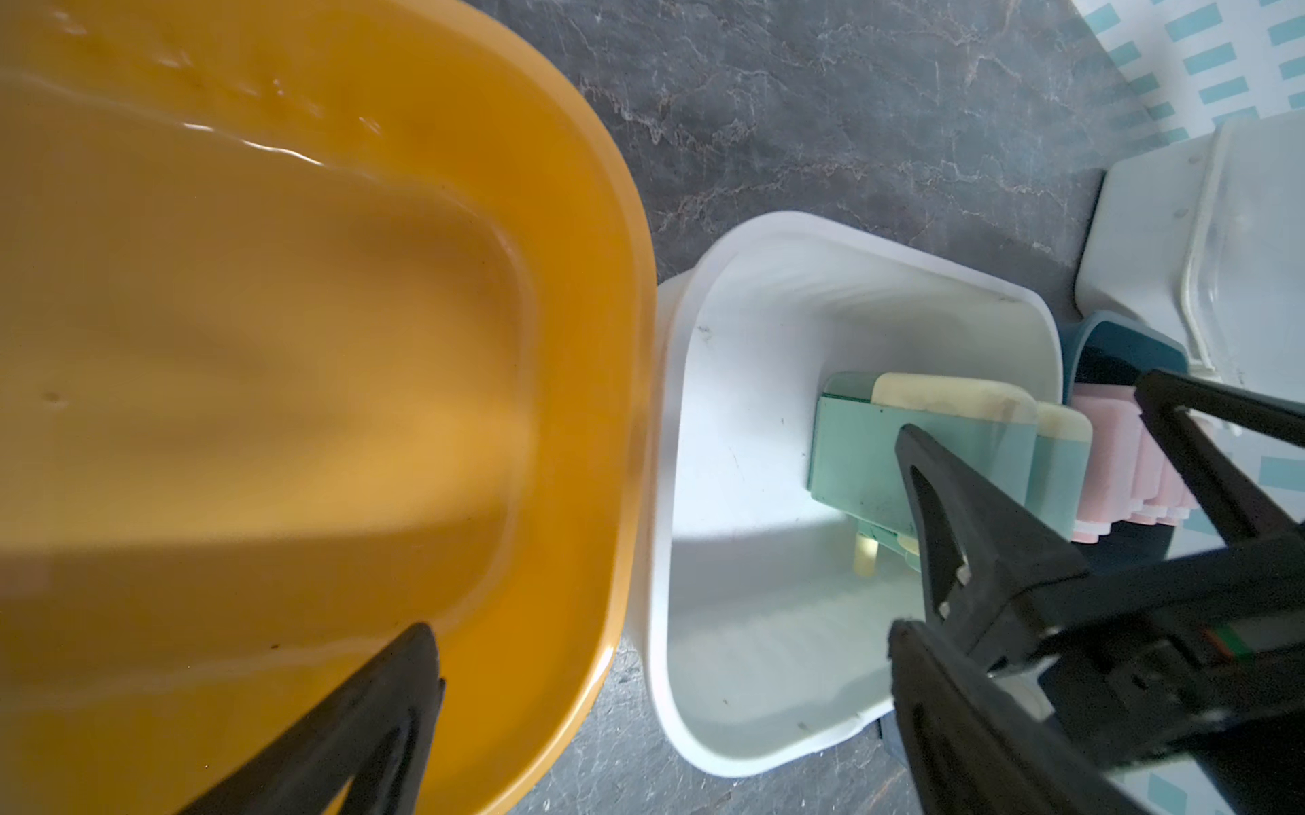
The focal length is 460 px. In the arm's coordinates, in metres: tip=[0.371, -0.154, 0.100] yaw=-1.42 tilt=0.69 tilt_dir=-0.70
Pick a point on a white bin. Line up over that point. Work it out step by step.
White bin: at (754, 623)
Where the gripper would land: (608, 604)
Offset right in the picture ≈ 0.095 m
Offset up in the picture ≈ -0.052 m
Picture right, in the arm's axes = (cos(yaw), sin(yaw)) = (cos(-1.42), sin(-1.42)) = (0.150, -0.989)
Picture up, in the arm's axes = (-sin(yaw), cos(yaw)) = (0.989, 0.150)
Move = offset right × picture right + offset up × picture up = 0.095 × (0.150, -0.989) + (-0.052) × (0.989, 0.150) = (-0.037, -0.102) m
Target = tip + move = (0.371, -0.154) + (-0.037, -0.102) = (0.334, -0.256) m
Length of the move = √((-0.037)² + (-0.102)²) = 0.109 m
Lined up before moving (within 0.02 m)? 0.109 ≥ 0.02, so no
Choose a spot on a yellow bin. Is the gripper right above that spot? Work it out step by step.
Yellow bin: at (328, 281)
Where the gripper would land: (608, 604)
Offset right in the picture ≈ -0.060 m
Offset up in the picture ≈ 0.080 m
Picture right, in the arm's axes = (cos(yaw), sin(yaw)) = (cos(-1.42), sin(-1.42)) = (0.150, -0.989)
Picture up, in the arm's axes = (-sin(yaw), cos(yaw)) = (0.989, 0.150)
Move = offset right × picture right + offset up × picture up = -0.060 × (0.150, -0.989) + 0.080 × (0.989, 0.150) = (0.070, 0.071) m
Target = tip + move = (0.371, -0.154) + (0.070, 0.071) = (0.441, -0.083) m
Length of the move = √(0.070² + 0.071²) = 0.100 m
Lined up (within 0.02 m)? 0.100 ≥ 0.02, so no
